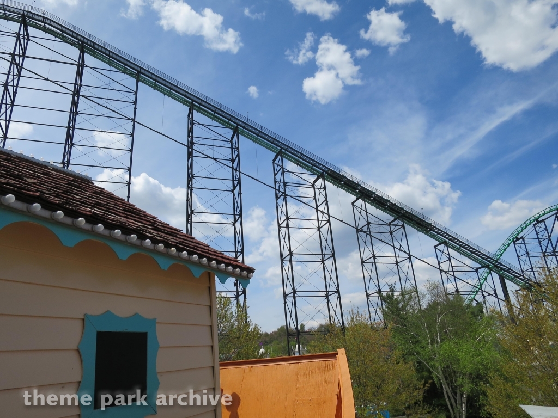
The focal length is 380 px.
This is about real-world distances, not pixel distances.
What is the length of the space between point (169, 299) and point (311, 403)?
2.24 metres

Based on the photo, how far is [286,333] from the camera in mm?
17062

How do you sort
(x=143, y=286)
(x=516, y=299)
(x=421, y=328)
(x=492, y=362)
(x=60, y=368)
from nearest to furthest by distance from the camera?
(x=60, y=368) < (x=143, y=286) < (x=516, y=299) < (x=492, y=362) < (x=421, y=328)

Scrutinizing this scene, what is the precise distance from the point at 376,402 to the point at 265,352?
27.8ft

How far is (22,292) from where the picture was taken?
7.77 ft

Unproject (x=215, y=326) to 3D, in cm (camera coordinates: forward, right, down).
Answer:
(384, -65, 120)

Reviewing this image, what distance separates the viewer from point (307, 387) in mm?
4535

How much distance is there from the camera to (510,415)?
507 inches

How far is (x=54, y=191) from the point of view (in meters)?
2.79

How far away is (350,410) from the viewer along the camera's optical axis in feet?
11.5

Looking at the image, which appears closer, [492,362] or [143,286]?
[143,286]

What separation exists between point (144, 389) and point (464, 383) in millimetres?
19724

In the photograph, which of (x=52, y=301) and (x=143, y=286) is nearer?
(x=52, y=301)

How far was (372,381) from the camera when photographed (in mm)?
13703

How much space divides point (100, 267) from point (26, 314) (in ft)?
2.05

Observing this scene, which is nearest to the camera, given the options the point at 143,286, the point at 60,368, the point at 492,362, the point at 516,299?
the point at 60,368

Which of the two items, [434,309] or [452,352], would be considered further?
[434,309]

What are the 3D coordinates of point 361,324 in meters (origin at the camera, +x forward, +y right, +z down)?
(15.71, 3.43, 4.81)

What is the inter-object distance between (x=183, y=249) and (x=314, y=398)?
2.52 metres

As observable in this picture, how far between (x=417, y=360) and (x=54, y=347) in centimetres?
2192

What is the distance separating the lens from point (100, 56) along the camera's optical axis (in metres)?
17.4

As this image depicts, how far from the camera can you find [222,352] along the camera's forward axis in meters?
14.6

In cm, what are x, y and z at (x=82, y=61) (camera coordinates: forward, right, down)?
(1628, -846, -637)
